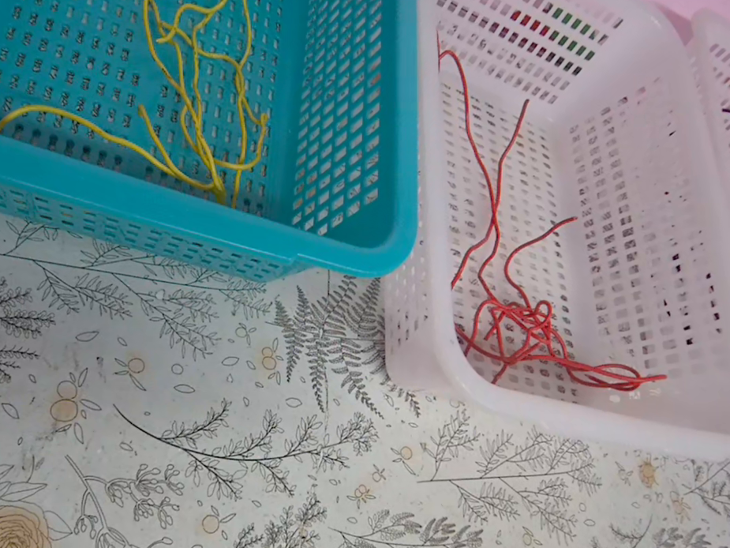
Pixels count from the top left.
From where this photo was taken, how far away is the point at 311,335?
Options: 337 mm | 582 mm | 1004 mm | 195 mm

337 mm

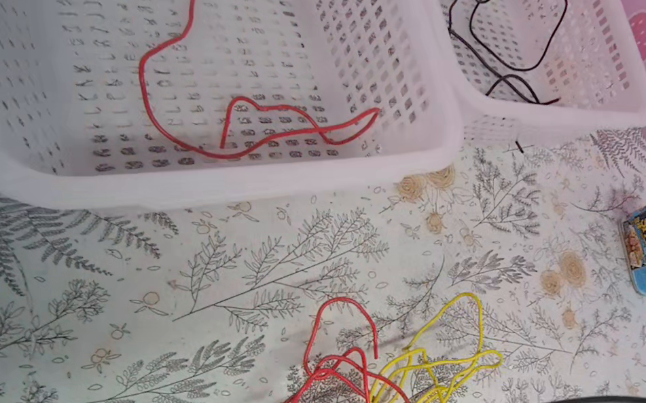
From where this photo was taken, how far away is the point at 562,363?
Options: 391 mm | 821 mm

391 mm

